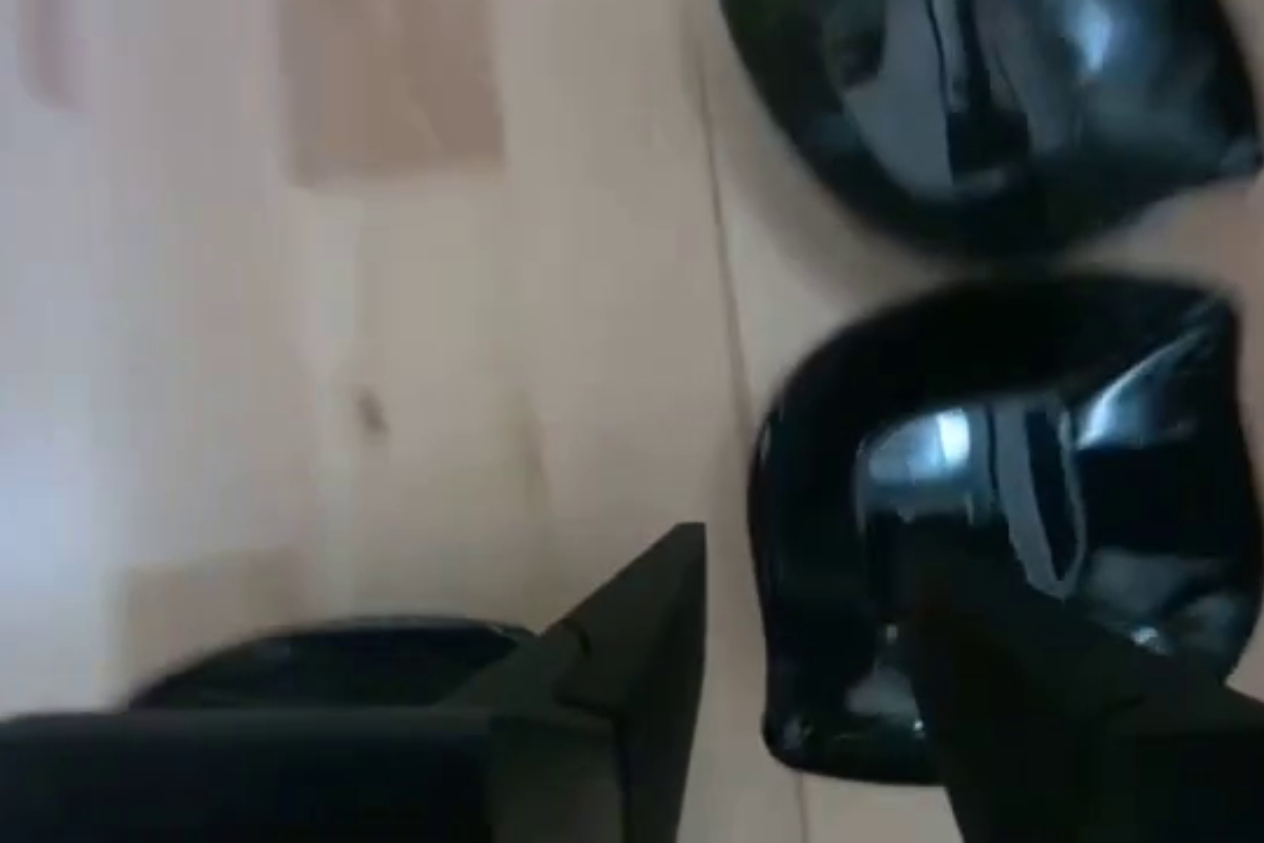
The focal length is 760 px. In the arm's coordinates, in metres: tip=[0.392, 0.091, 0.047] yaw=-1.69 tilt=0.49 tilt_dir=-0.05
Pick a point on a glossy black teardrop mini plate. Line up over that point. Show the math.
Glossy black teardrop mini plate: at (1017, 408)
Going straight down, the gripper lands at: (796, 550)
Gap right in the image ≈ 0.038 m
Gap up in the image ≈ 0.024 m
Image right, in the arm's axes = (cos(yaw), sin(yaw)) = (cos(-1.69), sin(-1.69)) = (-0.119, -0.993)
Image up, in the arm's axes = (-sin(yaw), cos(yaw)) = (0.993, -0.119)
Move = gap right × image right + gap up × image up = 0.038 × (-0.119, -0.993) + 0.024 × (0.993, -0.119) = (0.019, -0.041) m
New position = tip + move = (0.392, 0.091) + (0.019, -0.041) = (0.411, 0.050) m
Length of the move = √(0.019² + (-0.041)²) = 0.045 m
Already lined up (within 0.02 m)? 0.045 ≥ 0.02, so no
